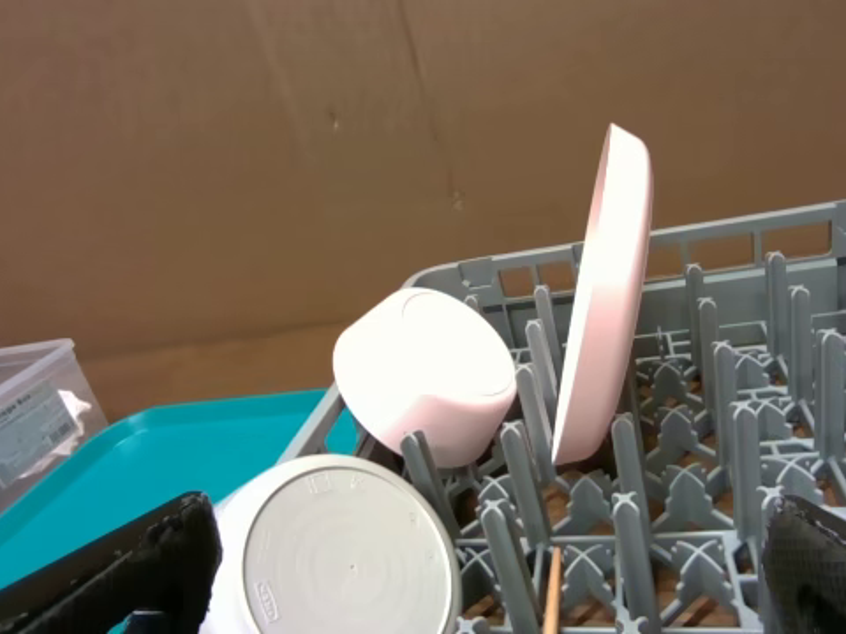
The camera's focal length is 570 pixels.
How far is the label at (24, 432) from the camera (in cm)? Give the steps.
Actual size: about 5.6 cm
Opposite edges: (6, 405), (41, 458)
Size in the image = sqrt((41 - 6)^2 + (458 - 405)^2) = 64 px
Depth = focal length * actual size / size in the image = 570 * 5.6 / 64 = 49.9 cm
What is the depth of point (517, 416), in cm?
40.7
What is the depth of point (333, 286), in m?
0.684
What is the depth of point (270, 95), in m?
0.591
